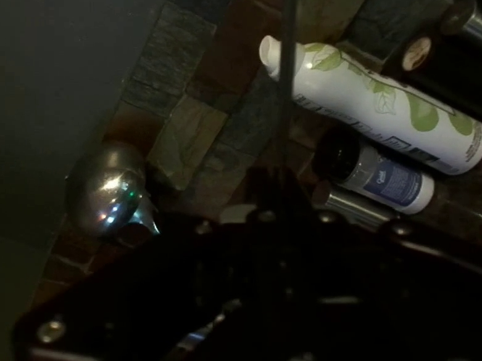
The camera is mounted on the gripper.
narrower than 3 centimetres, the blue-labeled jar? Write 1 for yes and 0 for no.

0

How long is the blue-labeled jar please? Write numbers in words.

eleven centimetres

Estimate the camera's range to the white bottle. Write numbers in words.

thirty-five centimetres

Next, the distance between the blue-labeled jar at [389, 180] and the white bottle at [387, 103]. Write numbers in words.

eight centimetres

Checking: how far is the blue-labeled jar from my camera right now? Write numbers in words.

forty centimetres

